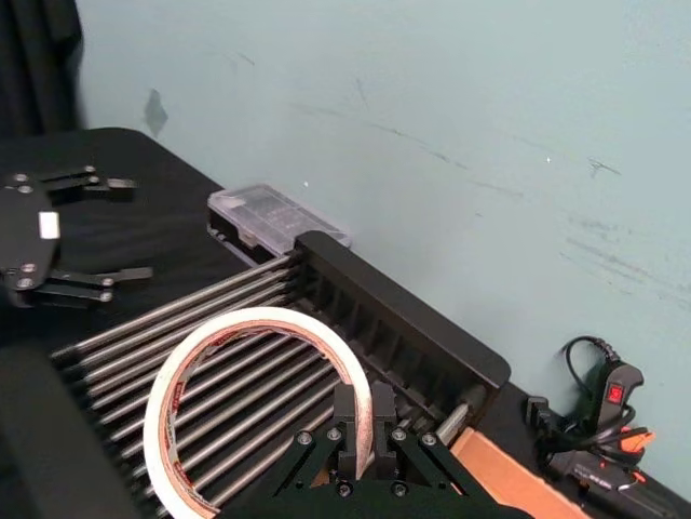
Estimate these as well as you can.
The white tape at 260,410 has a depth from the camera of 12.9 in.
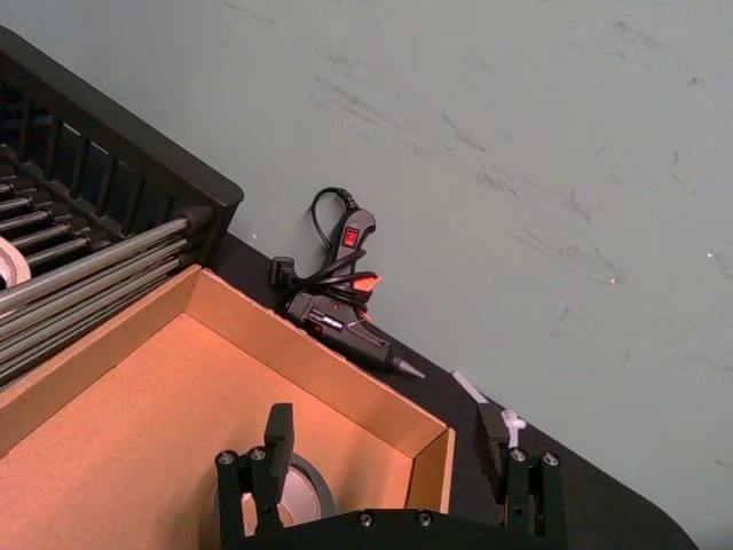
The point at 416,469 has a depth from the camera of 11.7 in.
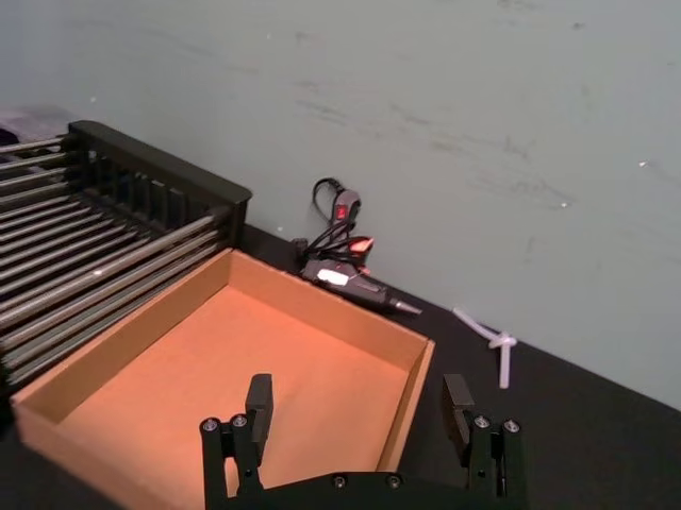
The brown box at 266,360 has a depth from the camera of 13.2 in.
